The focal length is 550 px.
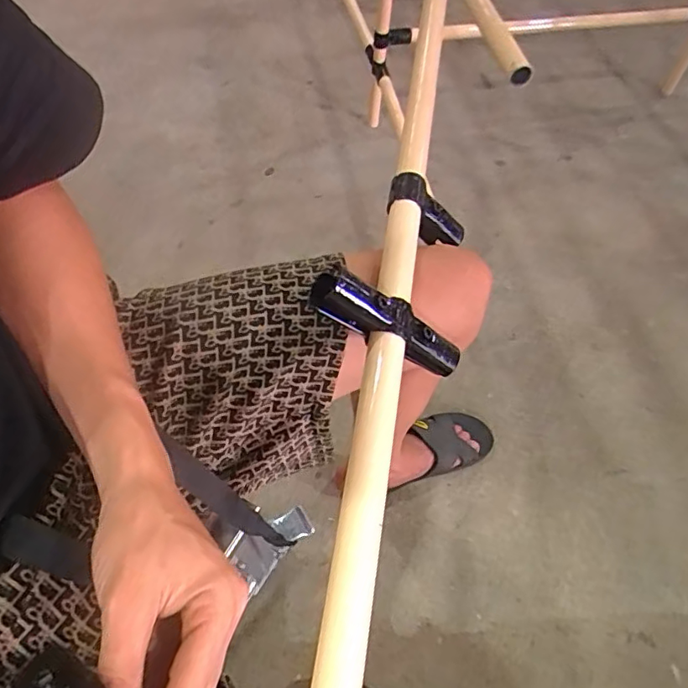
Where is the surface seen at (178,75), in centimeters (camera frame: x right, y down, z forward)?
(-44.3, -71.8, 146.2)

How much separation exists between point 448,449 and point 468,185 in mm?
659

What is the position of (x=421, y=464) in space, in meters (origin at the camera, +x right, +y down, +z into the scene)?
(0.118, 0.184, 0.836)

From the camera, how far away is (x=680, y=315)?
42.57 inches

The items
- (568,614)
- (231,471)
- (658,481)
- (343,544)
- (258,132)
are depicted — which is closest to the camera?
(343,544)

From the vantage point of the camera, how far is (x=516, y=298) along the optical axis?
1.103m

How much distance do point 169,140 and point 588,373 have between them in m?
1.056

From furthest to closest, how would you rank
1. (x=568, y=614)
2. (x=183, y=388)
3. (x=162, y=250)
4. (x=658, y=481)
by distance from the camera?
1. (x=162, y=250)
2. (x=658, y=481)
3. (x=568, y=614)
4. (x=183, y=388)

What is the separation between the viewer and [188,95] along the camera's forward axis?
1.429 m

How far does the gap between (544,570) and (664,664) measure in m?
0.192

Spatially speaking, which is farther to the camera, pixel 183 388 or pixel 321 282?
pixel 183 388

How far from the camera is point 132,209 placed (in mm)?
1135

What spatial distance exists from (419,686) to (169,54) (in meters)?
1.602

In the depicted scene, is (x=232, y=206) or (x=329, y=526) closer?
(x=329, y=526)

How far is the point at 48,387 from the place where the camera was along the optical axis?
33.8 centimetres

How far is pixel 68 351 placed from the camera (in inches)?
13.20

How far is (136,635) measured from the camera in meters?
0.259

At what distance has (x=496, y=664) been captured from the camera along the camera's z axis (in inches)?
29.55

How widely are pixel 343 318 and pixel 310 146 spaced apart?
36.70 inches

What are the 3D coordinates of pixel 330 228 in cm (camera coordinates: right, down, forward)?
(-2.8, -24.9, 118.2)

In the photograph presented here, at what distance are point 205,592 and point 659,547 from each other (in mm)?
836

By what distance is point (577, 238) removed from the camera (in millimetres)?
1164
